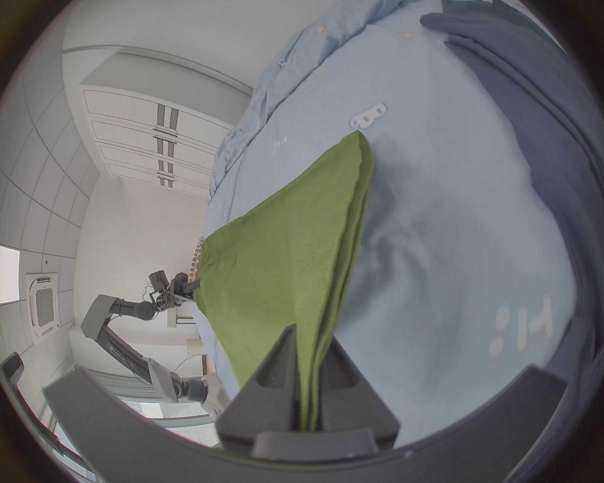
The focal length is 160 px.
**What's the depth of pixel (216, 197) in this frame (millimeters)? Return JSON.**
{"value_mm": 945}

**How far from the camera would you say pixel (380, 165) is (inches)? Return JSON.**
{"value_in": 5.6}

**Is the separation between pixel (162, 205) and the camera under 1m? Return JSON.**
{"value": false}

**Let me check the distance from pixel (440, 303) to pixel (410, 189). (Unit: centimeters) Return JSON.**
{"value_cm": 9.1}

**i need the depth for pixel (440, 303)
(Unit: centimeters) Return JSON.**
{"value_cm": 8.7}

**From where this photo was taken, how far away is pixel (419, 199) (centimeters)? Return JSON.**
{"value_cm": 11.1}

